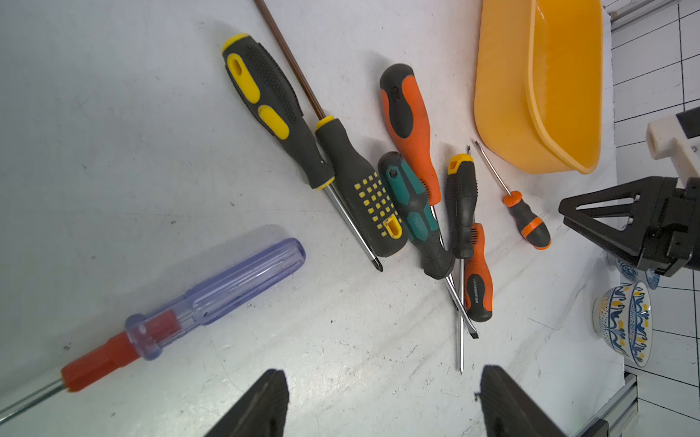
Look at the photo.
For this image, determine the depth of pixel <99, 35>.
13.4 cm

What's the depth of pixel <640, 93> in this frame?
53.0 cm

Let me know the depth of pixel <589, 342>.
41.2 cm

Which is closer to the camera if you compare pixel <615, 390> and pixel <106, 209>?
pixel <106, 209>

